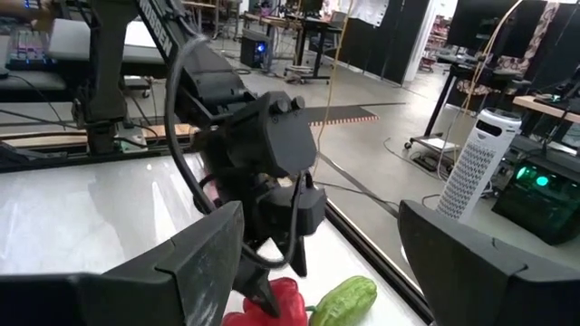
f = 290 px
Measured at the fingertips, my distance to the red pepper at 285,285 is 0.294 m.
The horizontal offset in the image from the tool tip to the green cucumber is 0.056 m right.
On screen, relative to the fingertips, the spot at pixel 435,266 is lower.
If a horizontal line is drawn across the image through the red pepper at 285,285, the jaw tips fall above it.
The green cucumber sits 0.381 m from the camera.
